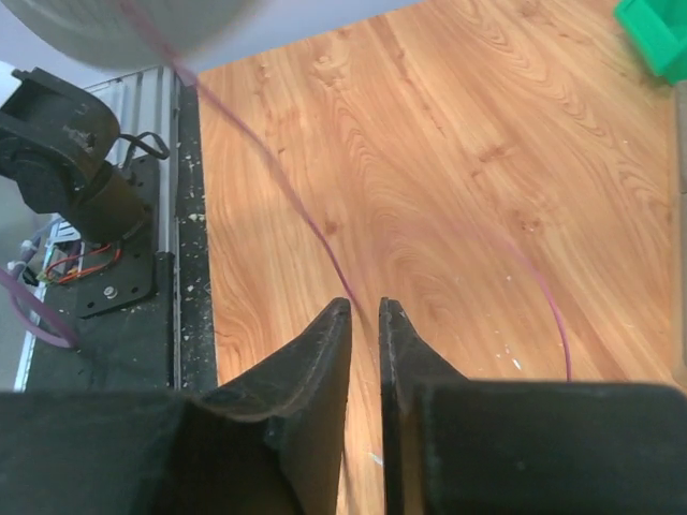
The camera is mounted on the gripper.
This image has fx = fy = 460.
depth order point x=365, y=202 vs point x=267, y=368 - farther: Point x=365, y=202.
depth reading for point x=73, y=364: 39.2cm.
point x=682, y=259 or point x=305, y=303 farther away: Point x=305, y=303.
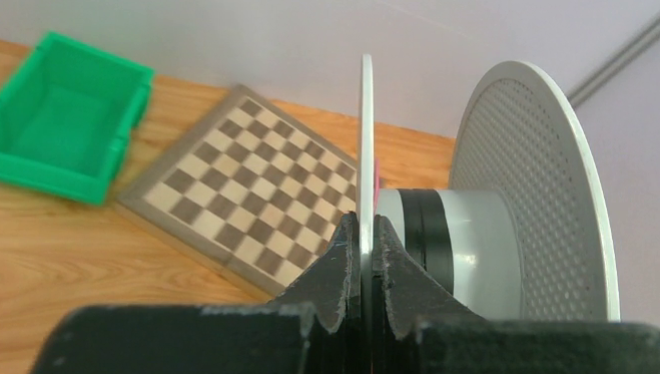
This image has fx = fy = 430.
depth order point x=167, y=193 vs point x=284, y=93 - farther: Point x=284, y=93.
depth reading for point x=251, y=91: 70.9cm.
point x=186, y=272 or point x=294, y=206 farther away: Point x=294, y=206.
